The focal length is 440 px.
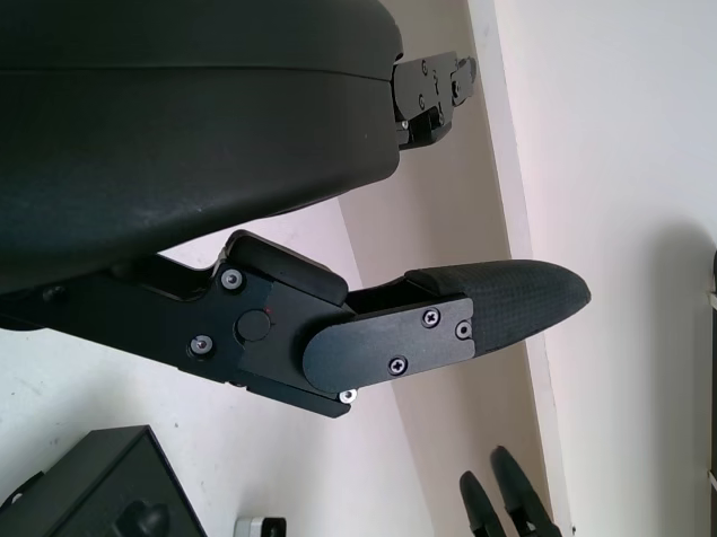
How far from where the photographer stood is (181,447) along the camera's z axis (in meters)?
0.258

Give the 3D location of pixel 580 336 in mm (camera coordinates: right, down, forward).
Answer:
(245, 75, 486)

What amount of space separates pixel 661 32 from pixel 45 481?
0.497 metres

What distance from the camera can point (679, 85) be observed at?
36.7 centimetres

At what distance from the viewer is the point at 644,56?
0.365m

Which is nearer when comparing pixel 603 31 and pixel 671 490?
pixel 603 31

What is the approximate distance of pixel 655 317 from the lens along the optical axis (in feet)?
1.489

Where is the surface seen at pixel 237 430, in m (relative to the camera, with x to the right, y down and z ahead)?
(-0.084, 0.113, 0.308)

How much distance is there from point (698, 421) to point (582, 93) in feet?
1.277

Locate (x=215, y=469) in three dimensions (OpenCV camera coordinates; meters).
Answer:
(-0.092, 0.129, 0.282)

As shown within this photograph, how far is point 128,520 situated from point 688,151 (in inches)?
18.95

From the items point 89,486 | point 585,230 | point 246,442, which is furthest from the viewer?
point 585,230

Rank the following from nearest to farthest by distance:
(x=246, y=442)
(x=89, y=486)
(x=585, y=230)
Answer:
(x=89, y=486) < (x=246, y=442) < (x=585, y=230)

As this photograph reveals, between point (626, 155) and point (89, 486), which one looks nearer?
point (89, 486)

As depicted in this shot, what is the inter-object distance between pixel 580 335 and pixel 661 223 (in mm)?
142

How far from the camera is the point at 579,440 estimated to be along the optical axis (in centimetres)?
54.6

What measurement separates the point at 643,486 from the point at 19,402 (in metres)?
0.655

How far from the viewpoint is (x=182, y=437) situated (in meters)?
0.259

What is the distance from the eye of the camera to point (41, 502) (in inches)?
6.51

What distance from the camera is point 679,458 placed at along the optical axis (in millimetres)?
520

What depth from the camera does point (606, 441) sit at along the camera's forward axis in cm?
53.6

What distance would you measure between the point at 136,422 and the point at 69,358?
5.2 centimetres
